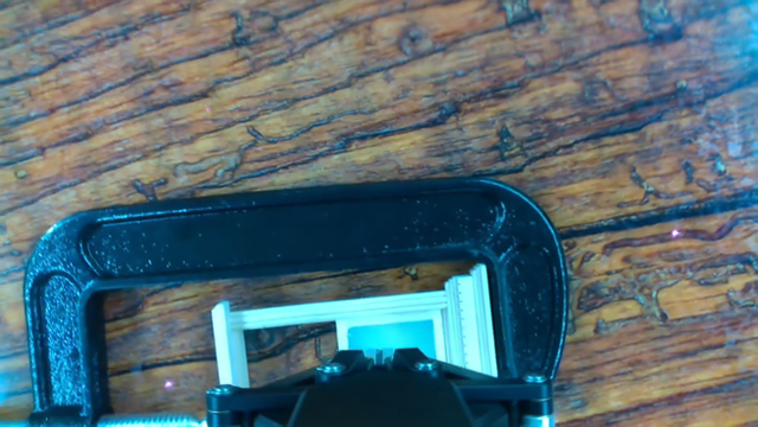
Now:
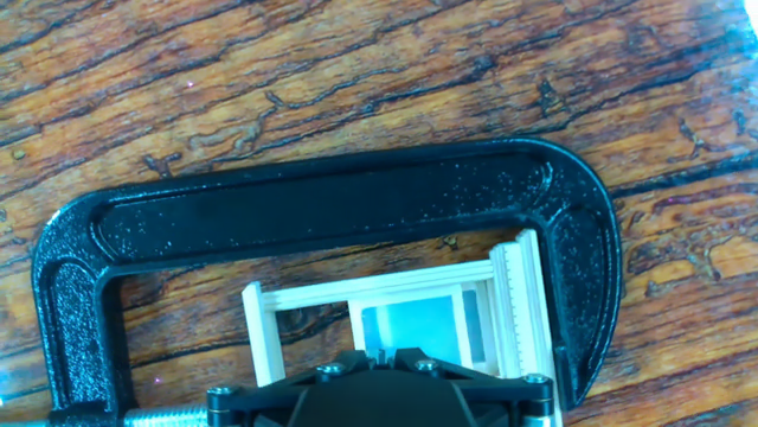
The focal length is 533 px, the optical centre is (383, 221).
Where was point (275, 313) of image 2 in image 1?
[243, 332]
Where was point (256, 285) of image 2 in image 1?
[225, 304]
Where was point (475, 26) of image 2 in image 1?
[441, 75]
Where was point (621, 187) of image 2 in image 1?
[573, 228]
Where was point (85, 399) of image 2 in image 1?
[64, 402]
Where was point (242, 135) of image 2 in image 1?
[223, 165]
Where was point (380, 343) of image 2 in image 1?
hidden
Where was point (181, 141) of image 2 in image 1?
[168, 168]
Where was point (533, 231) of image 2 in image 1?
[484, 266]
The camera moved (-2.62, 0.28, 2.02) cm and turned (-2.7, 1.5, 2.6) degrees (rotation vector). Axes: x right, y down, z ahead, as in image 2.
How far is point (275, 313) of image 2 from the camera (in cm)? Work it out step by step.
Same point in image 1: (243, 332)
Lens distortion: small
Corrected for the turn = (243, 332) rotated by (2.7, -1.5, -2.6) degrees = (234, 313)
Shift in x = 234 - 275 = -41 px
Pixels from centre = 234 - 383 = -149 px
Depth = (focal length * move right - pixels from centre * move ahead) / shift = (533 * (-2.62) - (-149) * 2.02) / (-41) = (-1396.46 - (-300.98)) / (-41) = -1095.48 / (-41) = 26.7 cm
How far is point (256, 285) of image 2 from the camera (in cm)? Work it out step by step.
Same point in image 1: (225, 304)
Lens distortion: small
Corrected for the turn = (225, 304) rotated by (2.7, -1.5, -2.6) degrees = (214, 286)
Shift in x = 214 - 256 = -42 px
Pixels from centre = 214 - 383 = -169 px
Depth = (focal length * move right - pixels from centre * move ahead) / shift = (533 * (-2.62) - (-169) * 2.02) / (-42) = (-1396.46 - (-341.38)) / (-42) = -1055.08 / (-42) = 25.1 cm
